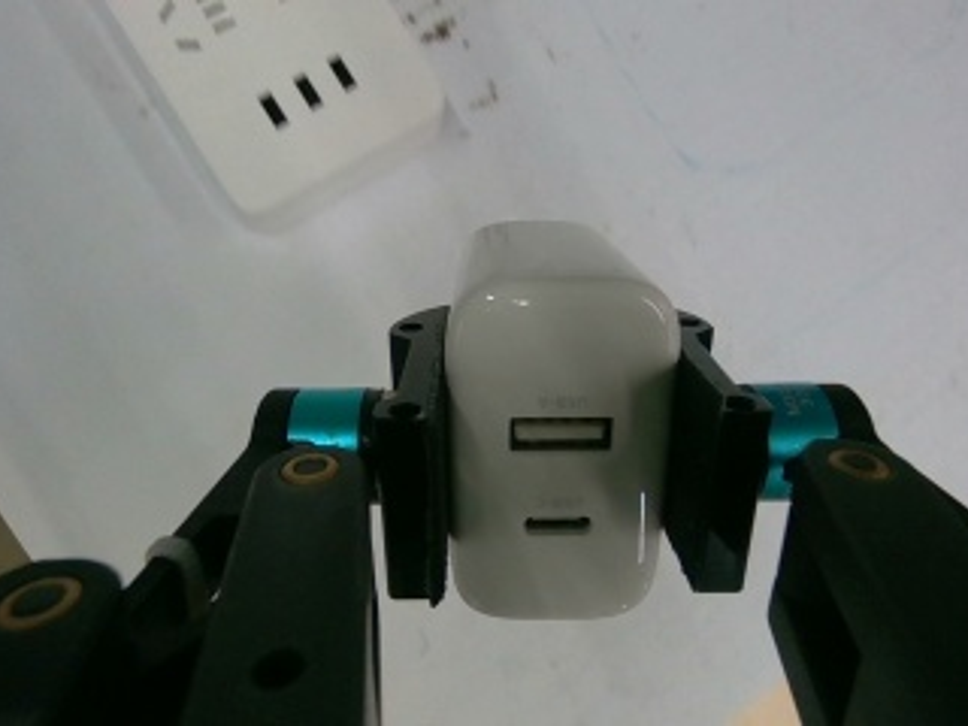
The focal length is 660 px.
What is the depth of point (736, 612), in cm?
27.9
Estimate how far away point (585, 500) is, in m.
0.096
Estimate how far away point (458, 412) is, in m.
0.093
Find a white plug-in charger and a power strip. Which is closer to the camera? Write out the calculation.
White plug-in charger: pixel (564, 340), depth ≈ 8.9 cm
Power strip: pixel (294, 83), depth ≈ 23.1 cm
Compare the depths: 8.9 < 23.1
Answer: white plug-in charger
